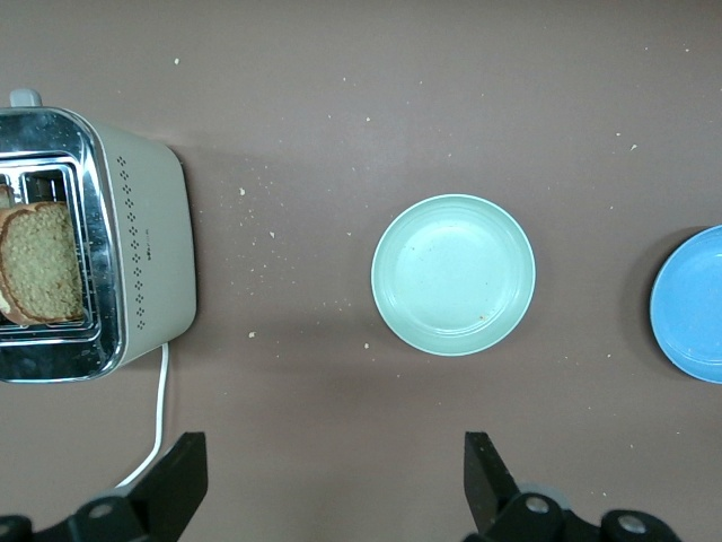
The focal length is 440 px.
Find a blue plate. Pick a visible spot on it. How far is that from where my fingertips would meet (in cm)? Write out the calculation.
Where the fingertips would meet: at (337, 441), depth ~ 16.4 cm
Blue plate: at (685, 307), depth ~ 53.8 cm
Forward = object depth - fingertip depth = 53.8 - 16.4 = 37.4 cm
Right of the fingertips ~ 40.8 cm
Down from the fingertips ~ -2.3 cm
Distance = sqrt(forward**2 + right**2 + down**2) = sqrt(37.4**2 + 40.8**2 + (-2.3)**2) = 55.4 cm
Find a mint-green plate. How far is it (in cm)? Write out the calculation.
Pixel: (452, 270)
Opposite edges: (371, 274), (535, 274)
Apparent size = 535 - 371 = 164 px
Real size ~ 19.9 cm
Depth = focal length * real size / apparent size = 440 * 19.9 / 164 = 53.4 cm
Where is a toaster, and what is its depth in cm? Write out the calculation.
Pixel: (119, 181)
Opposite edges: (98, 123), (98, 376)
Apparent size = 376 - 123 = 253 px
Real size ~ 23.1 cm
Depth = focal length * real size / apparent size = 440 * 23.1 / 253 = 40.2 cm
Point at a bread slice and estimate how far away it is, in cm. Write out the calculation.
Pixel: (41, 287)
Opposite edges: (37, 203), (42, 323)
Apparent size = sqrt((42 - 37)**2 + (323 - 203)**2) = 120 px
Real size ~ 10.3 cm
Depth = focal length * real size / apparent size = 440 * 10.3 / 120 = 37.8 cm
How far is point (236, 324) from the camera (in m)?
0.572
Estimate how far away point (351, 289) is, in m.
0.560
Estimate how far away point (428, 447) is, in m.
0.582
